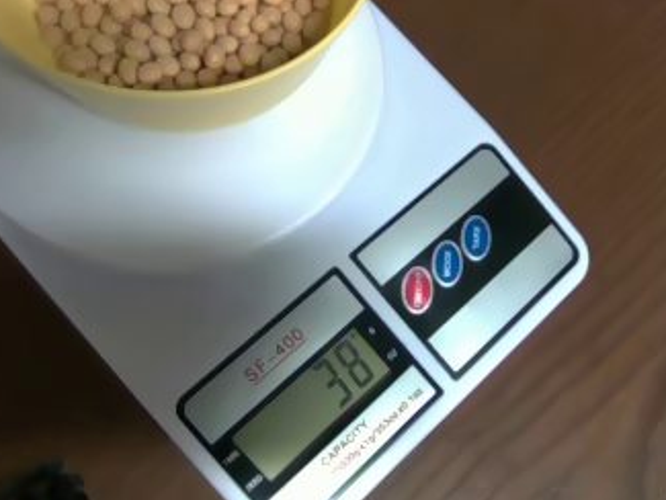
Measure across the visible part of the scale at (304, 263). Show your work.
Physical span ≈ 15.0 cm
Edge pixels: (72, 323), (400, 34)
Span in the image = sqrt((400 - 72)^2 + (323 - 34)^2) = 437 px
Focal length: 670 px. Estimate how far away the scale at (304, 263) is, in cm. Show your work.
Depth = focal length * physical span / span in the image = 670 * 15.0 / 437 = 23.0 cm
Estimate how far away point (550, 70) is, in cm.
28.0
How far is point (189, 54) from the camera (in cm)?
19.9
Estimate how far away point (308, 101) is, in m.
0.22
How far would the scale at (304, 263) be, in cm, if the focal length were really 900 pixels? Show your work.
Depth = focal length * physical span / span in the image = 900 * 15.0 / 437 = 30.9 cm
